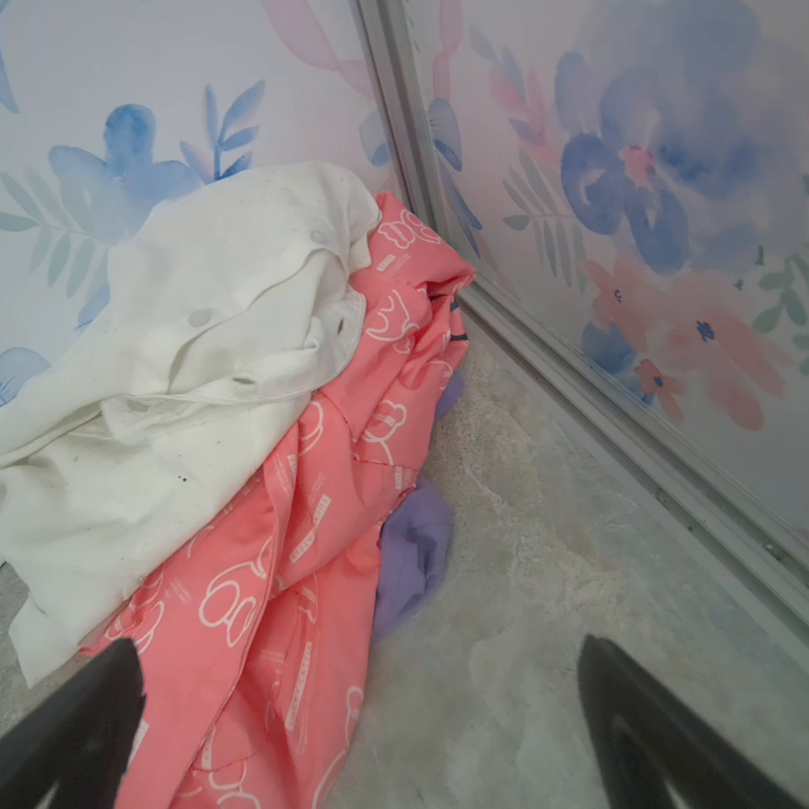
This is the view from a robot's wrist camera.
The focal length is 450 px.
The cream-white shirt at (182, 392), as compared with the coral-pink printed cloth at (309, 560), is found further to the left in the image.
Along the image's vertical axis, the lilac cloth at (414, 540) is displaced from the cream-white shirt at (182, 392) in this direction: down.
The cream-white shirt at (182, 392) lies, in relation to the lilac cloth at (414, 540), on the left side of it in the image.
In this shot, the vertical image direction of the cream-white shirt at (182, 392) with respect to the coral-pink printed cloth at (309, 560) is up.
